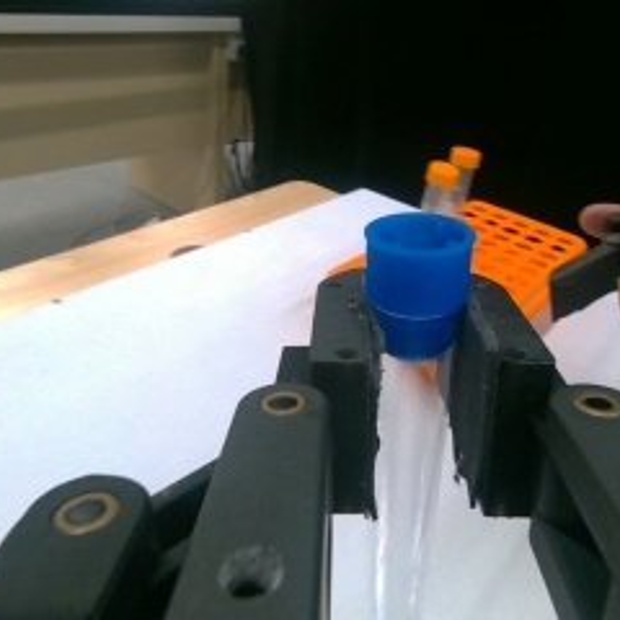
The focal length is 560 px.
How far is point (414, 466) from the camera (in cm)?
10.3
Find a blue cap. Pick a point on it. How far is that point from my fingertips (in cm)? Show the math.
Where the fingertips would meet: at (399, 341), depth ≈ 11.2 cm
Blue cap: at (427, 290), depth ≈ 9.2 cm
Forward = object depth - fingertip depth = 9.2 - 11.2 = -2.0 cm
Right of the fingertips ≈ 0.3 cm
Down from the fingertips ≈ -1.0 cm
Total distance = √(forward² + right² + down²) = √((-2.0)² + 0.3² + (-1.0)²) = 2.3 cm
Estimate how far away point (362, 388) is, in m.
0.080
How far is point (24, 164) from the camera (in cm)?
147.4
